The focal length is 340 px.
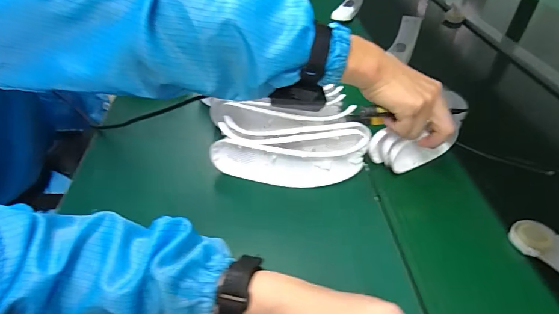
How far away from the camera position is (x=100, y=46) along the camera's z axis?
33.6 centimetres

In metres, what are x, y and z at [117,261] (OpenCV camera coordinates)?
(-0.128, 0.083, 0.271)

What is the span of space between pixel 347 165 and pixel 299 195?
7.6cm

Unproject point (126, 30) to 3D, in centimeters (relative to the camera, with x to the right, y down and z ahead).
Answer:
(-14.5, -12.0, 33.0)

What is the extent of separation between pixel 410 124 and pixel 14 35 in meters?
0.42

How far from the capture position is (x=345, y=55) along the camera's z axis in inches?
14.51

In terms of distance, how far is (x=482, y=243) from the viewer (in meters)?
0.39

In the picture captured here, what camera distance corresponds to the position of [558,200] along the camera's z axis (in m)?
0.74

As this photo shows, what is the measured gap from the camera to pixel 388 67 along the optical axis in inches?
15.28

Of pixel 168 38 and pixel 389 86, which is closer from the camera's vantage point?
pixel 168 38

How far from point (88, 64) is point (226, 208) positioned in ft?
0.76

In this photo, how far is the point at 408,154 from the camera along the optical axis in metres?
0.47

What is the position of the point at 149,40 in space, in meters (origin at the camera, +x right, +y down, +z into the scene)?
(-0.125, -0.112, 0.334)

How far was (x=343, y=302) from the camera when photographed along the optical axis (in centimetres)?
25.4

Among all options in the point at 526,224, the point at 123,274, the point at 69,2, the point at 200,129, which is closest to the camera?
the point at 123,274

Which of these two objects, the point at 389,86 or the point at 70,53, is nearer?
the point at 70,53

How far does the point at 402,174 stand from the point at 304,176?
0.14m

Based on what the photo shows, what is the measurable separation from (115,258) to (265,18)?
258 mm

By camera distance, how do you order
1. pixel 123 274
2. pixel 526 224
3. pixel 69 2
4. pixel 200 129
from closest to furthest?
1. pixel 123 274
2. pixel 69 2
3. pixel 526 224
4. pixel 200 129

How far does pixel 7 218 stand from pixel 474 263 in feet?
1.49

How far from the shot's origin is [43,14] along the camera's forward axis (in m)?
0.33

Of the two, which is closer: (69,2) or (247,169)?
(69,2)

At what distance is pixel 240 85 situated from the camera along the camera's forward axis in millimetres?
372
